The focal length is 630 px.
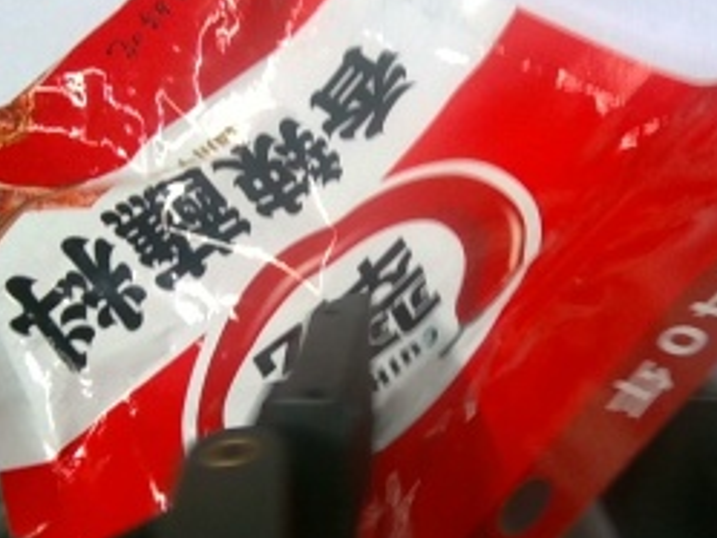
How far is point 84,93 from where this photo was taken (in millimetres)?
192

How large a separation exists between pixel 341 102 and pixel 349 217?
39mm

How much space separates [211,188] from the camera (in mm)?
169

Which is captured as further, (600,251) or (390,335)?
(390,335)

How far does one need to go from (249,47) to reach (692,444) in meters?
0.159

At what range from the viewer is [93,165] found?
0.600 ft

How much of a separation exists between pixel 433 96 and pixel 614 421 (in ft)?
0.331

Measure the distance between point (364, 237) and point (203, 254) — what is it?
0.147 ft

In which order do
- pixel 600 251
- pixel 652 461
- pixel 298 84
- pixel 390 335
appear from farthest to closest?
pixel 298 84 → pixel 390 335 → pixel 600 251 → pixel 652 461

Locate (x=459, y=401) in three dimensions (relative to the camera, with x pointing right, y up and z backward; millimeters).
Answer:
(16, -20, -94)

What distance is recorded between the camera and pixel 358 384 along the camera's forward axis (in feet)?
0.277

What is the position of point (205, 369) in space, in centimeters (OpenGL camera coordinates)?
(-3.3, -2.2, -13.9)

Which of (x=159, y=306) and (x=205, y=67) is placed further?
(x=205, y=67)

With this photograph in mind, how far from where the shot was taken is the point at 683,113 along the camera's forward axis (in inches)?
4.02

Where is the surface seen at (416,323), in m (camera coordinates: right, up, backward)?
(0.011, -0.010, -0.115)

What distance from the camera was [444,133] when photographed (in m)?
0.141

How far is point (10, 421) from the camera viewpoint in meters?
0.156

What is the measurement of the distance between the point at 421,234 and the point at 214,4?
0.108 meters

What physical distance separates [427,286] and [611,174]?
3.9 cm

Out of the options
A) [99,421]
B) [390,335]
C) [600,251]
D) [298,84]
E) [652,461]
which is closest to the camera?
[652,461]

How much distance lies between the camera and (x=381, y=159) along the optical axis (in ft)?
0.489

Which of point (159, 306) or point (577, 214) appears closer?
point (577, 214)

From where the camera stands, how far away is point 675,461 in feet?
0.225
